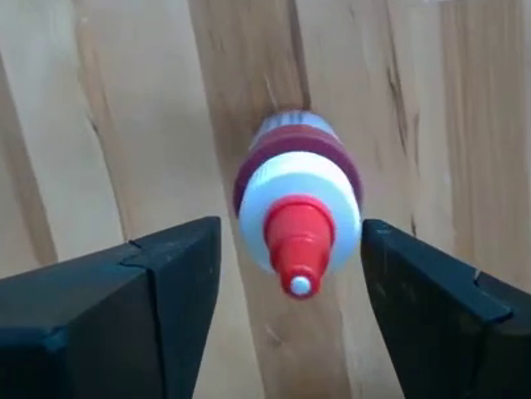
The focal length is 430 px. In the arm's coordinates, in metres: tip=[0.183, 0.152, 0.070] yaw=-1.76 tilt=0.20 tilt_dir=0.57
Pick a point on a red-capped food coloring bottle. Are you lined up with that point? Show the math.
Red-capped food coloring bottle: pixel (296, 186)
Where the gripper would land: (296, 236)
Offset right in the picture: about 0.001 m
Offset up in the picture: about 0.016 m
Picture right, in the arm's axes = (cos(yaw), sin(yaw)) = (cos(-1.76), sin(-1.76)) = (-0.188, -0.982)
Picture up, in the arm's axes = (-sin(yaw), cos(yaw)) = (0.982, -0.188)
Move = offset right * picture right + offset up * picture up = 0.001 * (-0.188, -0.982) + 0.016 * (0.982, -0.188) = (0.016, -0.004) m
New position = tip + move = (0.183, 0.152) + (0.016, -0.004) = (0.199, 0.148) m
Length of the move = sqrt(0.016^2 + (-0.004)^2) = 0.016 m
Lined up (within 0.02 m)? 0.016 < 0.02, so yes
